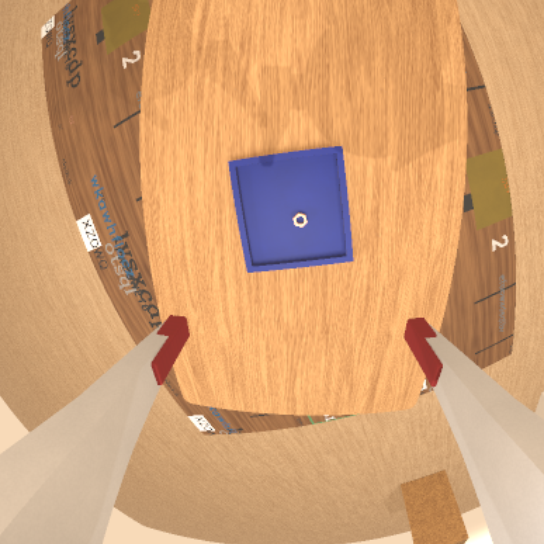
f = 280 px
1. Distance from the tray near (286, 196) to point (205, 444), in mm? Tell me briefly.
approx 1839 millimetres
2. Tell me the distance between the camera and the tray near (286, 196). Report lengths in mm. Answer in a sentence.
The depth is 277 millimetres.
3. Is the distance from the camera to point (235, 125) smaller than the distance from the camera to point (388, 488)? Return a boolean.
True
